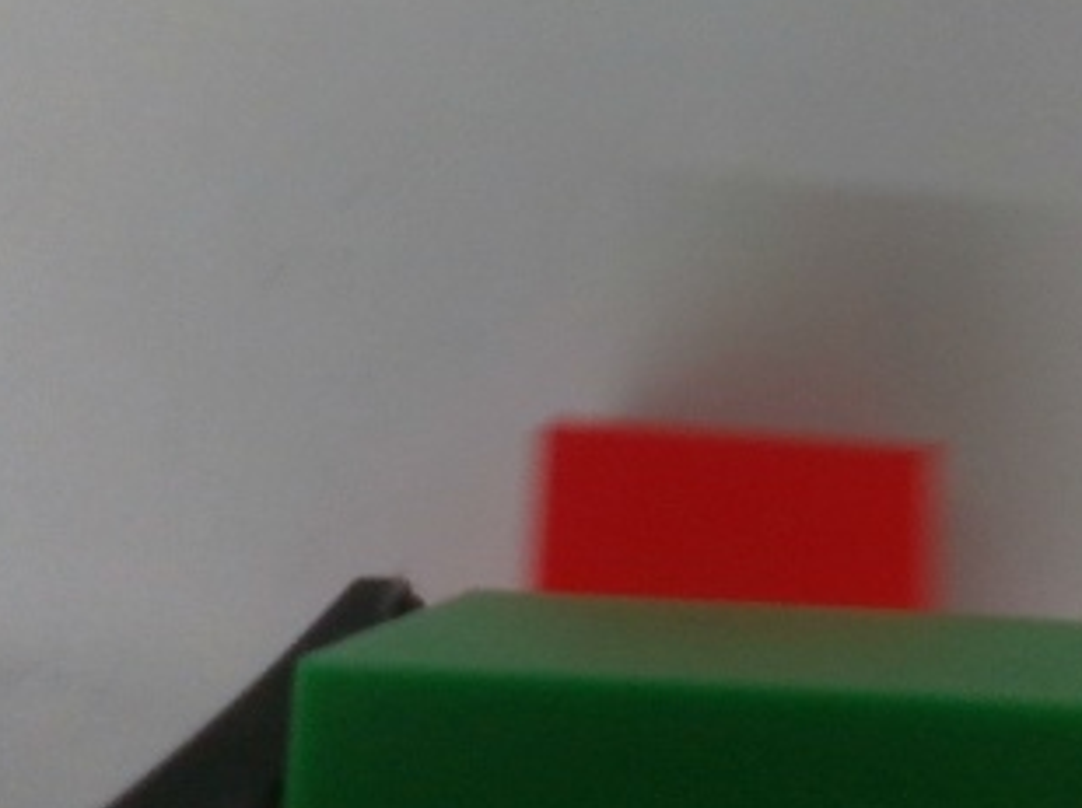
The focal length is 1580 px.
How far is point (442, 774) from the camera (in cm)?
8.6
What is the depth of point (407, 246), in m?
0.256
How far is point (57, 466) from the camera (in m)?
0.254
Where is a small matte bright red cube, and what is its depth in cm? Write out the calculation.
Location: (695, 512)
Endpoints: (539, 505), (934, 525)
Size in pixels = √((934 − 539)² + (525 − 505)²) = 396 px
True size ≈ 4.5 cm
Distance from the camera = focal length × true size / size in pixels = 1580 × 4.5 / 396 = 18.0 cm
